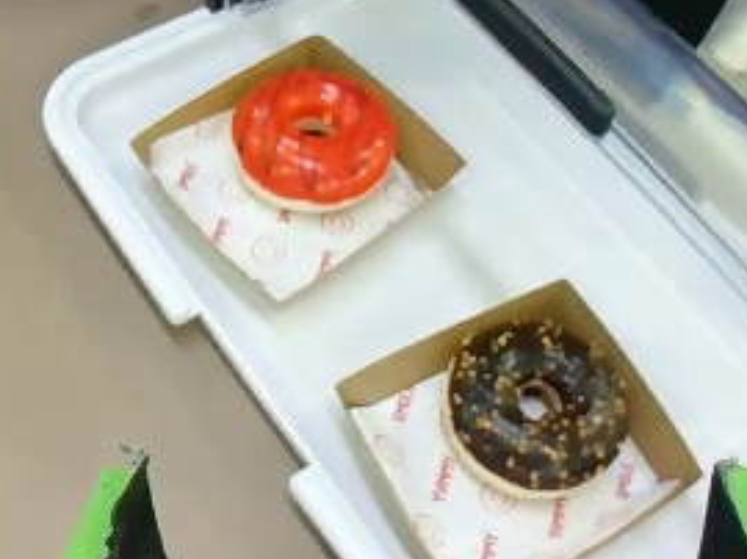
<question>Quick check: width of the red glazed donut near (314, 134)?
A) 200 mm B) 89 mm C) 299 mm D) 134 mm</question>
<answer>B) 89 mm</answer>
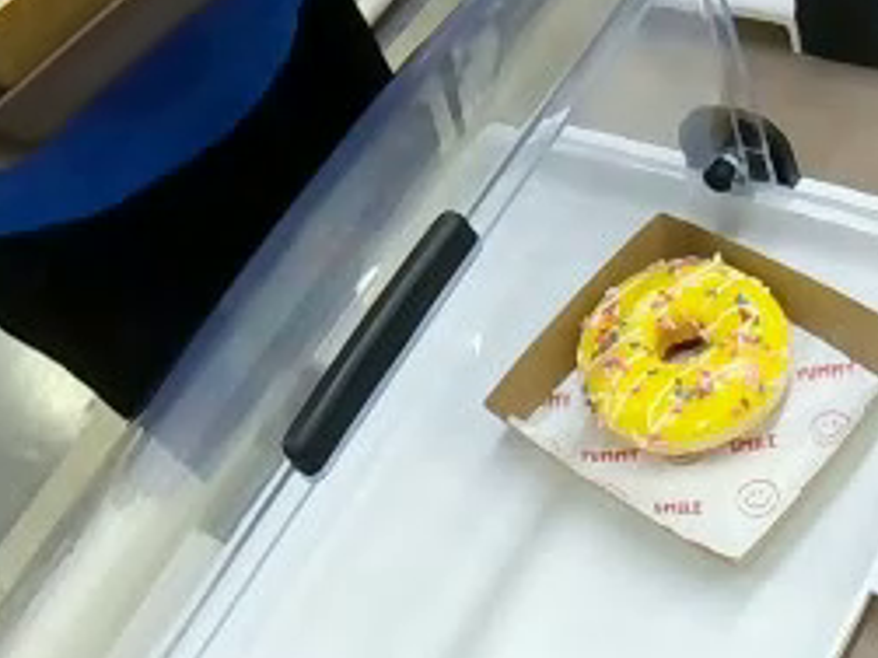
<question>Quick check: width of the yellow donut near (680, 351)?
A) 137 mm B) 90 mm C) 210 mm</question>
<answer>B) 90 mm</answer>
